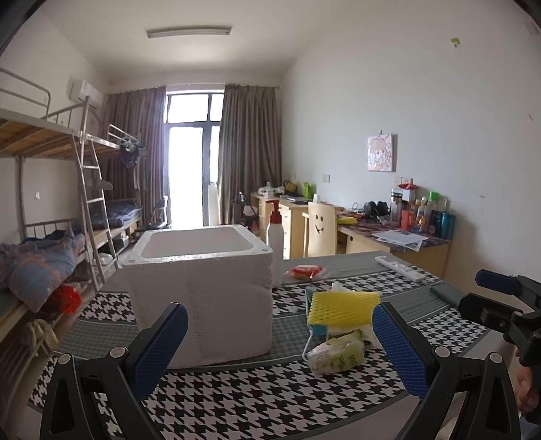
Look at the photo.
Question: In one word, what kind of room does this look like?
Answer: Dormitory

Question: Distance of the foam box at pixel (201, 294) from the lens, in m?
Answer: It's about 0.24 metres away.

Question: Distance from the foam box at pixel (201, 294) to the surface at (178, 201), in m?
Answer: Roughly 4.00 metres in a straight line.

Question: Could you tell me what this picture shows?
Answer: A robot's gripper reaches over a table with a white box, a white bottle and a yellow cloth on a black-and-white patterned covering, in a room with bunk beds and desks.

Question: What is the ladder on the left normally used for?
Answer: Climbing to the top bunk

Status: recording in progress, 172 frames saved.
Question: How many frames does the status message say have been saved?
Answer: 172 frames

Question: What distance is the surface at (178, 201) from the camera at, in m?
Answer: That's 3.87 metres.

